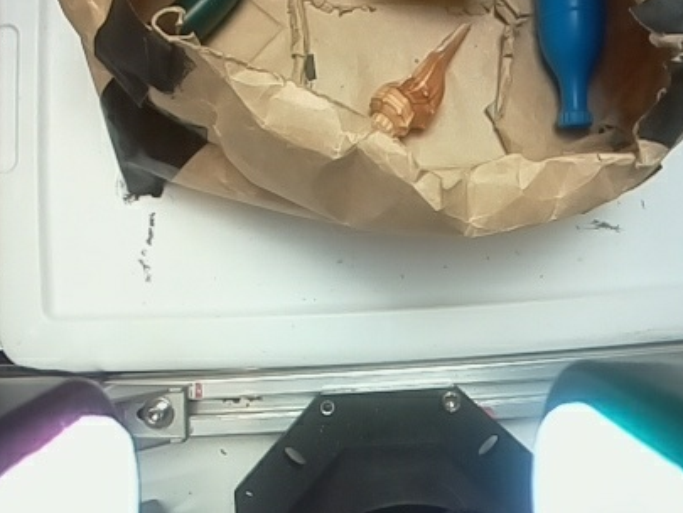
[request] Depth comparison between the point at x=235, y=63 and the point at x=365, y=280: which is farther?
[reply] the point at x=365, y=280
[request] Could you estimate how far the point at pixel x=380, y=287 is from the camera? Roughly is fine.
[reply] The depth is 288 mm.
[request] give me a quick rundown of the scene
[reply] A torn, crumpled brown paper bag with dark patches sits on a white surface, holding an orange-brown spiral shell, a blue bottle-shaped object and part of a dark green item. Below it are a metal rail and a black angular bracket with screws. Two bright, blown-out gripper fingers poke in at the bottom corners.
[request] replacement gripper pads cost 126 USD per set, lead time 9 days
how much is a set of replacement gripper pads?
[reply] A set costs 126 USD.
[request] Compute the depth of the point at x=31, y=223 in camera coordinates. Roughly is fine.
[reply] 289 mm.
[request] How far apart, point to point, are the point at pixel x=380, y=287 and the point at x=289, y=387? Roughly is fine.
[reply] Straight line: 68 mm.
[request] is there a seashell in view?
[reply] Yes, there's a spiral shell with a long pointed end.
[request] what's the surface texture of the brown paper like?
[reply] Crumpled and creased, with torn edges
